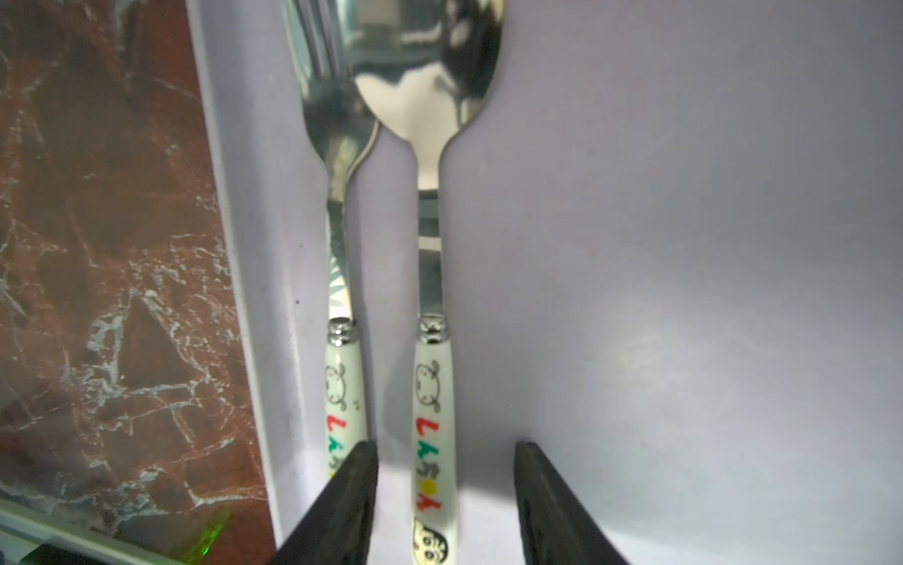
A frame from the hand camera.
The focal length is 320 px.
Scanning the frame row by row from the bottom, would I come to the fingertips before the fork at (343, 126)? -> Yes
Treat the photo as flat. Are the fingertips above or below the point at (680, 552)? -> Above
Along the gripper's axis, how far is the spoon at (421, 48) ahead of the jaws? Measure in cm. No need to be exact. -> ~3 cm
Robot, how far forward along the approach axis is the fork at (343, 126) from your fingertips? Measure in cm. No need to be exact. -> ~3 cm
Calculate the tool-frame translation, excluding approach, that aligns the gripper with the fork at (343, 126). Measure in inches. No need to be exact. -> Left by 1 in and up by 3 in
